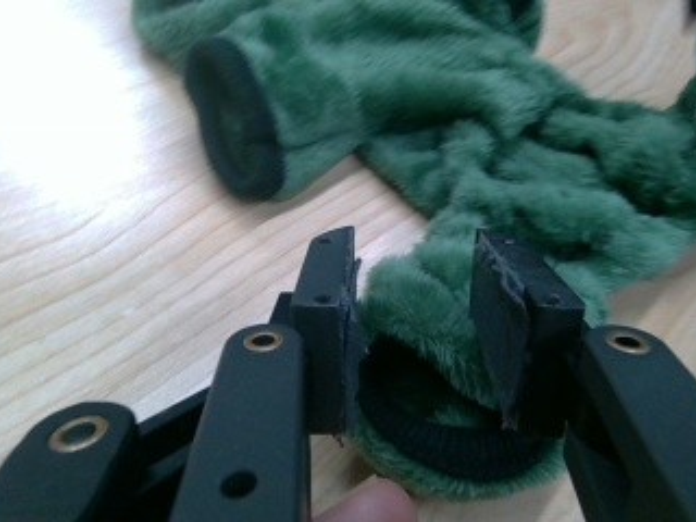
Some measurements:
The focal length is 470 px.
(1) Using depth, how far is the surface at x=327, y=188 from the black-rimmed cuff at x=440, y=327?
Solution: 8.1cm
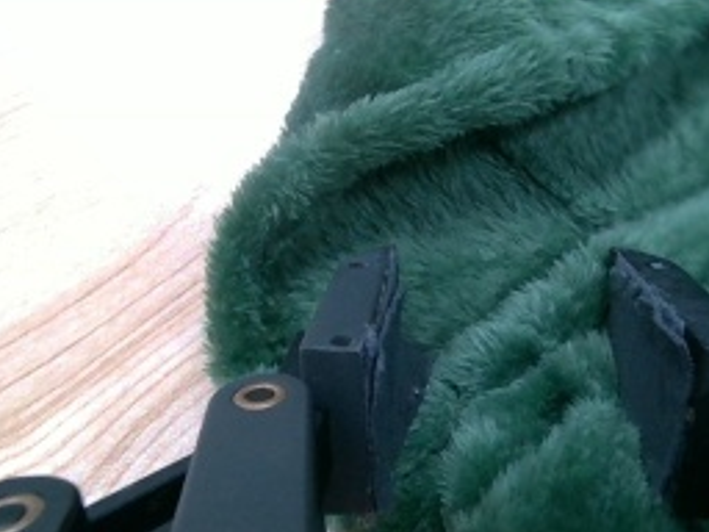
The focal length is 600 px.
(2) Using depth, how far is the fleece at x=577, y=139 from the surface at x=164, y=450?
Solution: 9.3cm
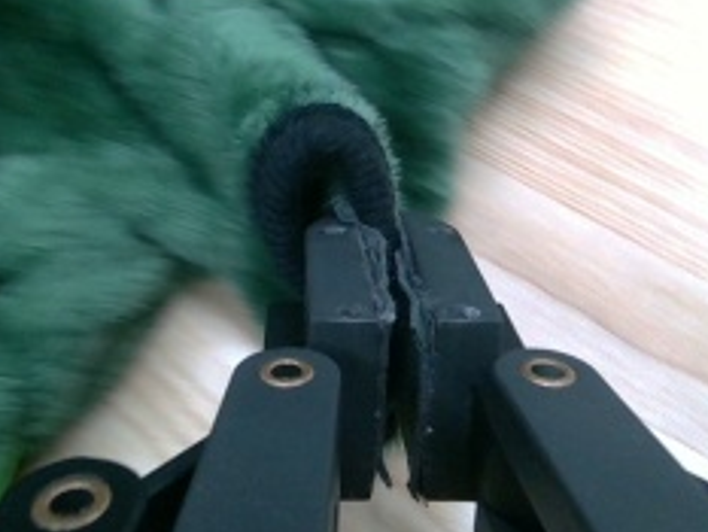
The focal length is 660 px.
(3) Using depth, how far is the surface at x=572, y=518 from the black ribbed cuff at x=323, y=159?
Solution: 6.5cm
